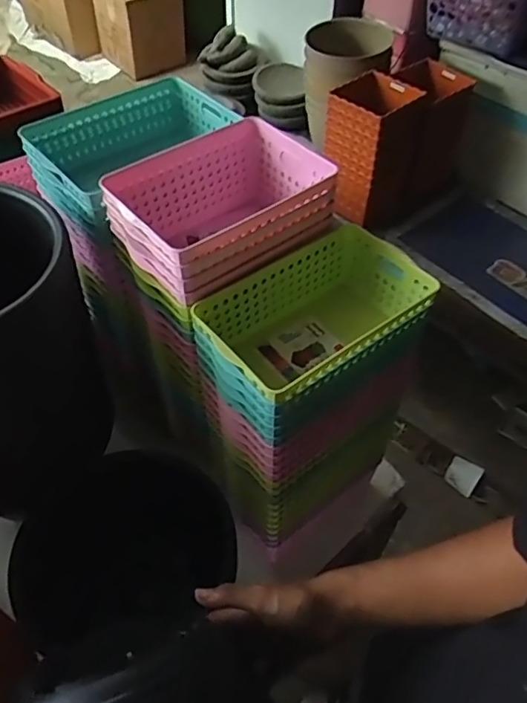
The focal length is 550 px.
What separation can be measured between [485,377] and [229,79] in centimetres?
131.3

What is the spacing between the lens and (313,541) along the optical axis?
986mm

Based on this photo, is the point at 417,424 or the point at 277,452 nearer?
the point at 277,452

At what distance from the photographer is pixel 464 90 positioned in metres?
1.35

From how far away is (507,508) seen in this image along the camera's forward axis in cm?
153.5

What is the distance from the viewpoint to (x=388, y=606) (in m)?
0.49

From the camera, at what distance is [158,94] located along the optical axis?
904 millimetres

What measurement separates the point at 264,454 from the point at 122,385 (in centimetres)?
45.2

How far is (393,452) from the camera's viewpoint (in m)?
1.66

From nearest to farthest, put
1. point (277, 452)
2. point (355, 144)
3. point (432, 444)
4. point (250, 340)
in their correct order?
point (277, 452) → point (250, 340) → point (355, 144) → point (432, 444)

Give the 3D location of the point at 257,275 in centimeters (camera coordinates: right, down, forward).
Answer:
(-0.7, -9.7, 70.2)

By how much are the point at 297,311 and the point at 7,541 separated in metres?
0.67

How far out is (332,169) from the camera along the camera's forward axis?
70.7 centimetres

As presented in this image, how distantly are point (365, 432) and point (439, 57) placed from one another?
1.19 m

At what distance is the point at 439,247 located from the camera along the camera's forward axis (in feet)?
4.91

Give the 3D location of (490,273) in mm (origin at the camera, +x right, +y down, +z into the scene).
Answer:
(590, -204, 1431)

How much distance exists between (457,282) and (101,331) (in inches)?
35.39

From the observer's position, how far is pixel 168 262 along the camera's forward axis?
62.7 centimetres

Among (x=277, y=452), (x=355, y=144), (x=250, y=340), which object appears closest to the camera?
(x=277, y=452)

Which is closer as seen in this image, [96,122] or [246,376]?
[246,376]

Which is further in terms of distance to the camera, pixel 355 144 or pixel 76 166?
pixel 355 144

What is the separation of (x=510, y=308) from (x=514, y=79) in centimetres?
60.9

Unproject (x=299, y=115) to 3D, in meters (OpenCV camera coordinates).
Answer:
(0.116, -0.756, 1.764)
